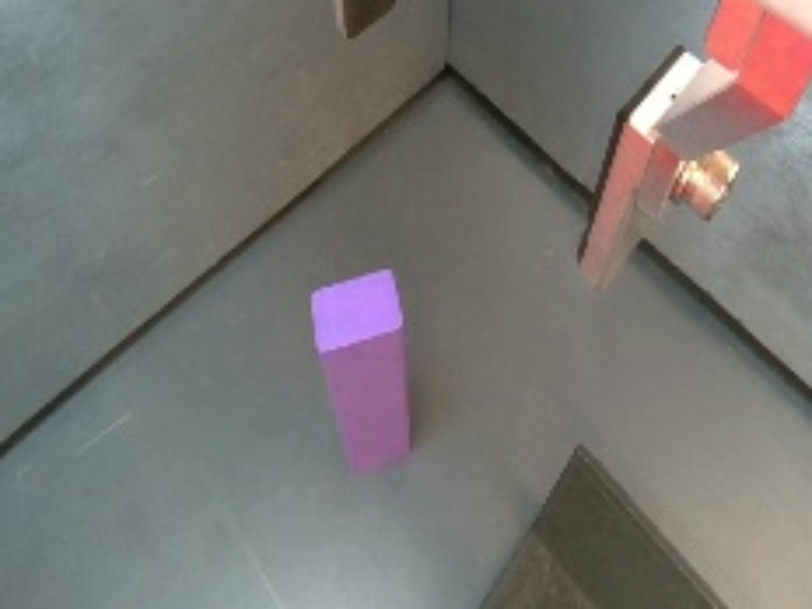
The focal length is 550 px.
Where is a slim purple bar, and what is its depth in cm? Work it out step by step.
Pixel: (358, 323)
Edges: (328, 377), (404, 366)
Size in the image = √((404 - 328)² + (377 - 366)²) = 77 px
Real size ≈ 3.0 cm
Depth = focal length × real size / size in the image = 550 × 3.0 / 77 = 21.4 cm
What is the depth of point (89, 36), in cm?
28.9
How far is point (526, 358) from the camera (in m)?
0.310
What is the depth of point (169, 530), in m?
0.266
